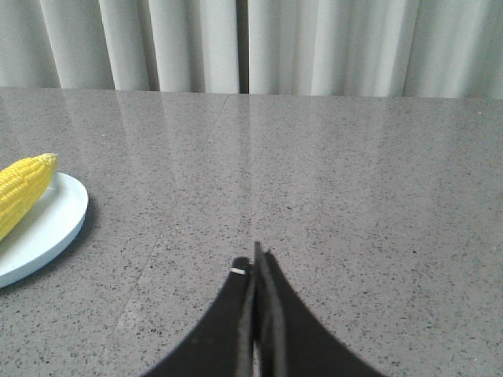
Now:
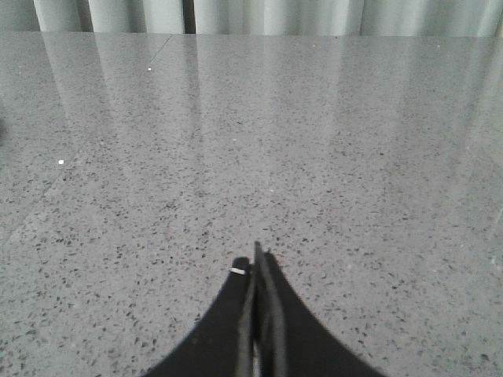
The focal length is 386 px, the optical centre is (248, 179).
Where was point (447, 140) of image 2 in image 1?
[475, 236]
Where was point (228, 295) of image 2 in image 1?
on the gripper
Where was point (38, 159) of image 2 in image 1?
[129, 242]
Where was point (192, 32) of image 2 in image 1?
[246, 92]
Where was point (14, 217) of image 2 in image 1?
[117, 302]
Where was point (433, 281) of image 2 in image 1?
out of view
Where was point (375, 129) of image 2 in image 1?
[409, 220]
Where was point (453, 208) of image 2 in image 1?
[471, 316]
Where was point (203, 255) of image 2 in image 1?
hidden
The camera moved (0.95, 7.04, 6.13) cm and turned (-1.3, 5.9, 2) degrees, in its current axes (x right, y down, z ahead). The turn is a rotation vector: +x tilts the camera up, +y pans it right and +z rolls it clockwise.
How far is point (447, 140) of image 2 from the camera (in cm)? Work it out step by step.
Same point in image 1: (475, 236)
Lens distortion: small
With the camera's turn undone = (475, 236) rotated by (1.3, -5.9, -2) degrees = (425, 217)
Shift in y = 217 - 140 = 77 px
Pixels from centre = 217 - 179 = 38 px
Depth = (focal length × move down - pixels from centre × move ahead) / shift = (386 × 7.04 - 38 × 6.13) / 77 = (2717.44 - 232.94) / 77 = 2484.5 / 77 = 32.3 cm
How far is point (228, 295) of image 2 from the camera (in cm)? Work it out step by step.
Same point in image 1: it moves with the camera, so can't triangulate
Depth ≈ 8.9 cm
